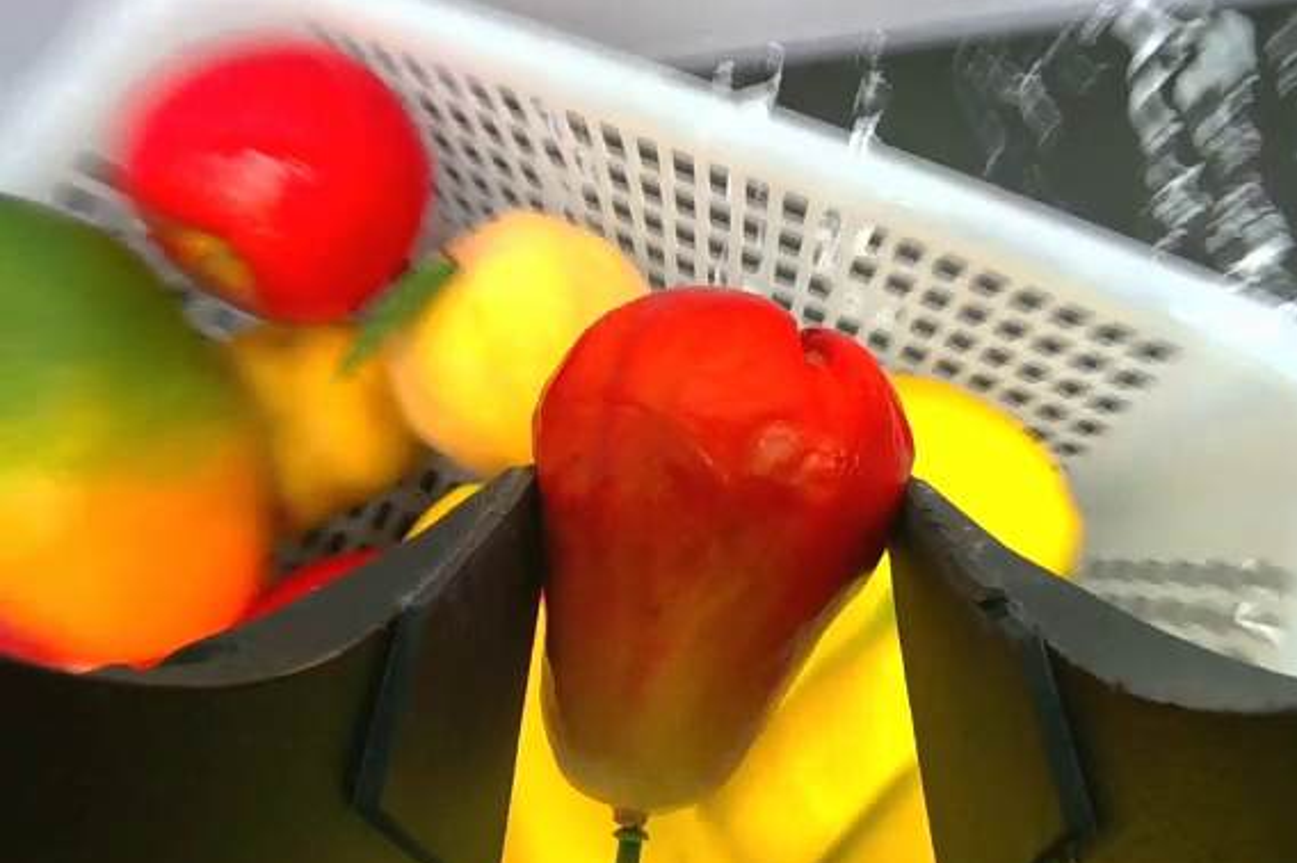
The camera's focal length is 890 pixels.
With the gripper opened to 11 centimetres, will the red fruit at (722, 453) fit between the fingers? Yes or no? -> Yes.
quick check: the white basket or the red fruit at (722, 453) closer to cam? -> The red fruit.
